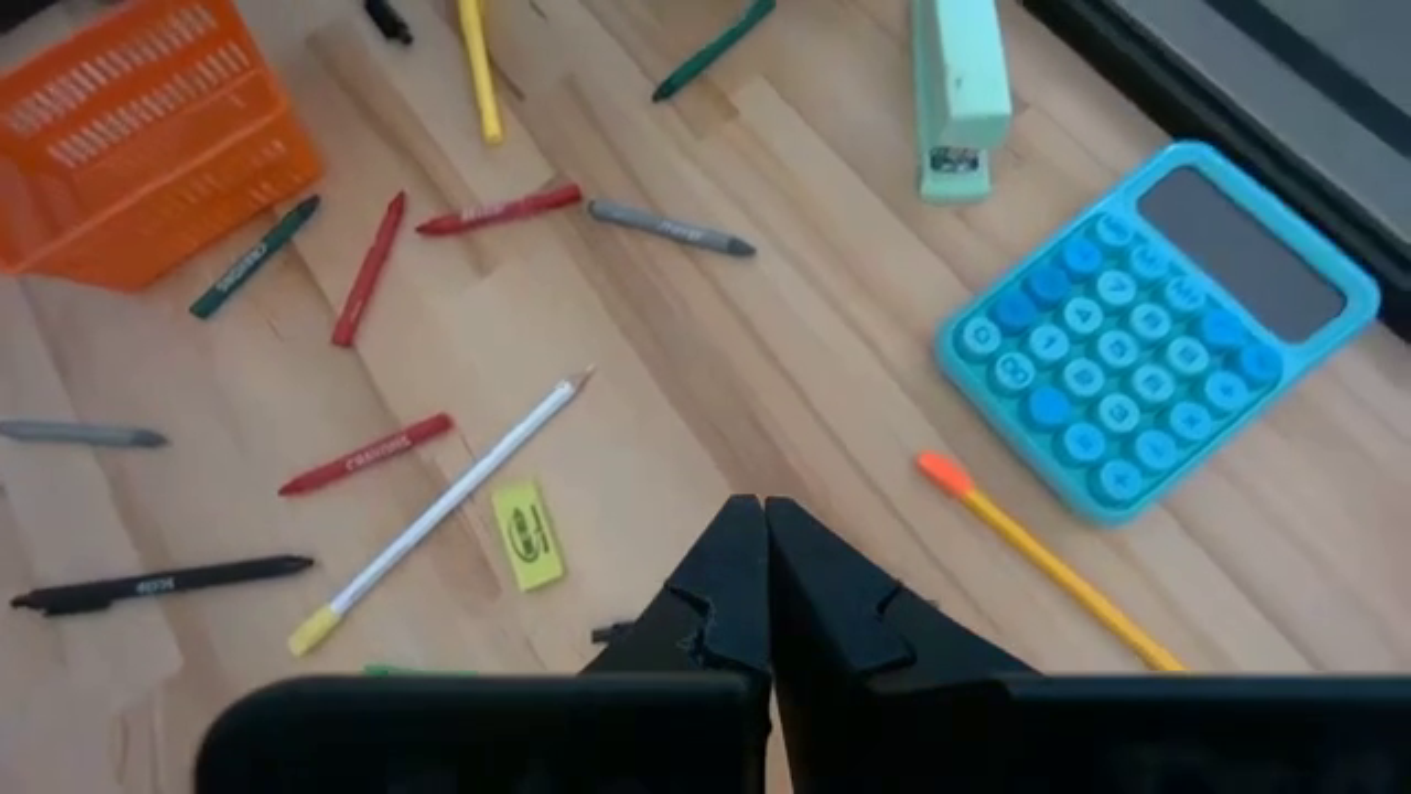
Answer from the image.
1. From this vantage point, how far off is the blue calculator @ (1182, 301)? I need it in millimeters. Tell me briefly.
From the lens, the blue calculator @ (1182, 301) is about 299 millimeters away.
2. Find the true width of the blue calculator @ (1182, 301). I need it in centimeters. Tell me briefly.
The true width of the blue calculator @ (1182, 301) is 10.9 centimeters.
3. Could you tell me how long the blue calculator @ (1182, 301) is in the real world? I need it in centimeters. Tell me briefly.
Measured along its longest side, the blue calculator @ (1182, 301) is about 15.8 centimeters.
